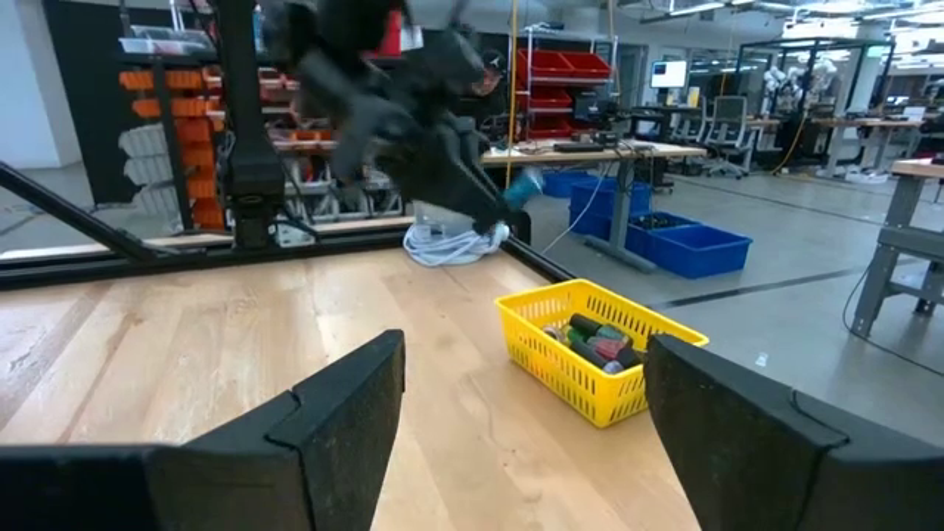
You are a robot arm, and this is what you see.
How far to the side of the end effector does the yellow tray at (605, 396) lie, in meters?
Should be 0.083 m right.
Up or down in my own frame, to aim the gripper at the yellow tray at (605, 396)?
The gripper should go down.
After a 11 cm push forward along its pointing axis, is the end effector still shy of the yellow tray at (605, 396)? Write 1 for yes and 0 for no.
1
